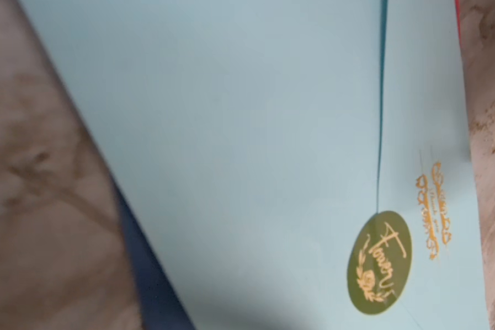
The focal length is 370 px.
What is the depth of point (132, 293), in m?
0.077
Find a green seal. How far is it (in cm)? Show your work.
Position in the image: (379, 261)
Edge pixels: (366, 313), (393, 212)
Apparent span = √((393 - 366)² + (313 - 212)²) = 105 px
True span ≈ 3.2 cm
Depth = focal length · true span / apparent span = 370 · 3.2 / 105 = 11.3 cm
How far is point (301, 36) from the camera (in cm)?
8.7
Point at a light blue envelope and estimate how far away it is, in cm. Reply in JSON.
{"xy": [217, 15], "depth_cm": 7.4}
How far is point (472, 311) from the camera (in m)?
0.172
